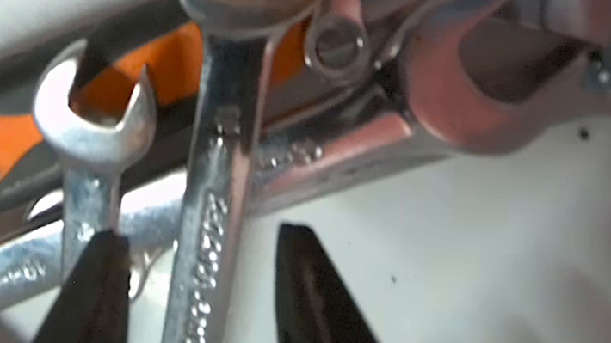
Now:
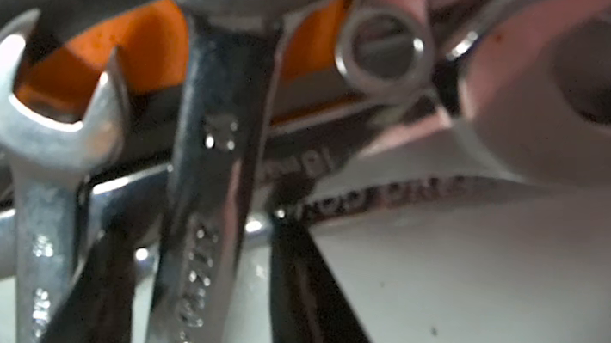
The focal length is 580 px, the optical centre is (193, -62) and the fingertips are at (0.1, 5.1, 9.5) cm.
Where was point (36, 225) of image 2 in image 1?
[81, 214]
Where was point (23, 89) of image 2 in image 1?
[75, 104]
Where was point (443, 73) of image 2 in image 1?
[385, 69]
